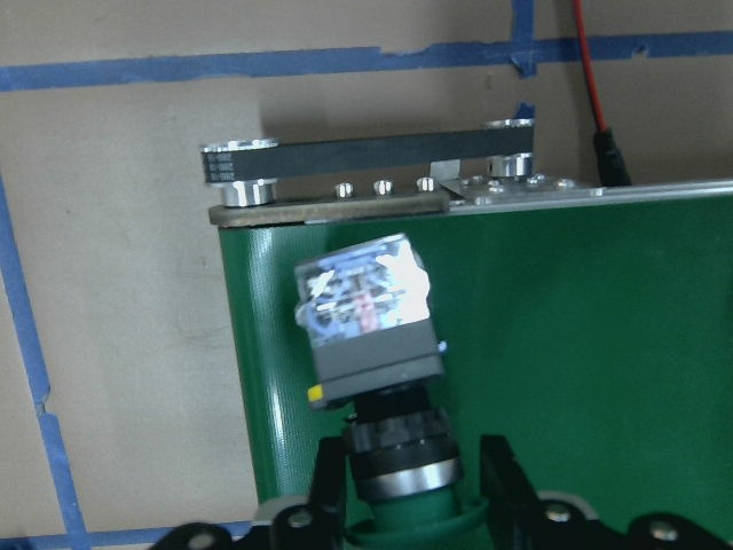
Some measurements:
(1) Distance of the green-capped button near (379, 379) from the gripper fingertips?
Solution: 3.4 cm in a straight line.
